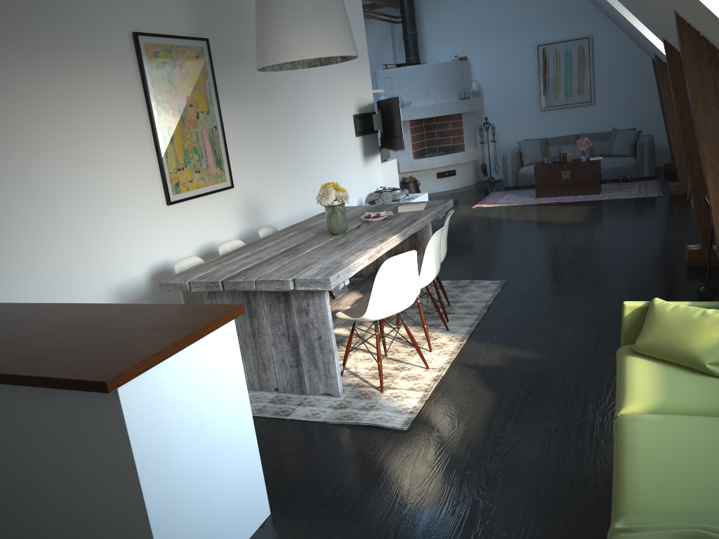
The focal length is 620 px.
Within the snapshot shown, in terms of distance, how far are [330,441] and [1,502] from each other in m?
1.45

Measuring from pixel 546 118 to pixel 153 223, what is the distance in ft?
30.1

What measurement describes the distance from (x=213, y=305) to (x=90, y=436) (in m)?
0.68

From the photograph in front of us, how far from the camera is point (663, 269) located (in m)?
5.20

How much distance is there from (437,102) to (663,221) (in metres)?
5.49

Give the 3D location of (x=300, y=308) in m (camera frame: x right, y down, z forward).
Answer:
(-0.34, 0.22, 3.56)

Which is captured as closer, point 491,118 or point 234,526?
point 234,526

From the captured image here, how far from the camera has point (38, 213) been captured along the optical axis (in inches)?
139

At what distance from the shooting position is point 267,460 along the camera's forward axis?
3057 mm

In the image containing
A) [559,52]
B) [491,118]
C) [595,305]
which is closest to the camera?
[595,305]

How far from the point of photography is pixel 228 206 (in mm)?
5139

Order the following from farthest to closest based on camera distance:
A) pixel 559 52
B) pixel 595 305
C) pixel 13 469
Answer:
pixel 559 52 > pixel 595 305 > pixel 13 469

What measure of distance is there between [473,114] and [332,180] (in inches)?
241

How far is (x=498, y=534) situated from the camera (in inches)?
91.4

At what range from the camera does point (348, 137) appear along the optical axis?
726cm

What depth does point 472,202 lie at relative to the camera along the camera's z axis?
9928mm

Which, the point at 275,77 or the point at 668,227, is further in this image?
the point at 668,227

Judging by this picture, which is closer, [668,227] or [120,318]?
[120,318]

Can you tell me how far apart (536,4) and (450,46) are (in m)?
1.70

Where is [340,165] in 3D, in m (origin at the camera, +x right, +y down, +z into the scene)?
(-0.22, -1.18, 7.05)

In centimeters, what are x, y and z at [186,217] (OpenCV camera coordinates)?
(-130, -39, 467)

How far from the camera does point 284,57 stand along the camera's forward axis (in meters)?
3.90

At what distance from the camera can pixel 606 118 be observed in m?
11.3
